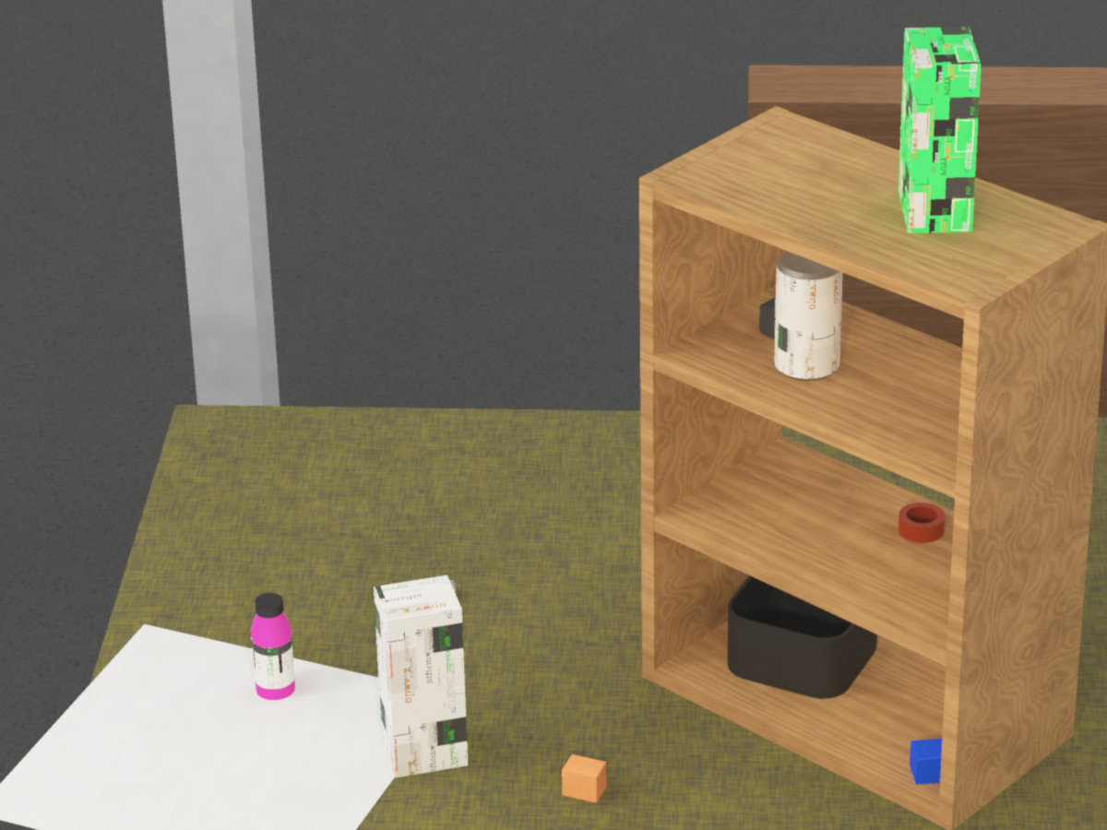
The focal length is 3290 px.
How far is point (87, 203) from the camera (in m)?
6.185
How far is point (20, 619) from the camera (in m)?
4.993
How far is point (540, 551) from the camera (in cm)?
378.2
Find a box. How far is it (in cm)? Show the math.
Position in the image: (939, 129)
Edges: (935, 232), (943, 28)
Span in the image = √((943 - 935)² + (232 - 28)²) = 204 px
Real span ≈ 19.4 cm
Distance from the camera = focal length · real span / span in the image = 3290 · 19.4 / 204 = 312.9 cm
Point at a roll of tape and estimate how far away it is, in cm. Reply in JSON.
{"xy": [922, 529], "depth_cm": 338.6}
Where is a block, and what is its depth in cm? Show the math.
Position in the image: (925, 761)
Edges: (925, 740), (925, 783)
Span in the image = 783 - 740 = 43 px
Real span ≈ 4.4 cm
Distance from the camera = focal length · real span / span in the image = 3290 · 4.4 / 43 = 336.7 cm
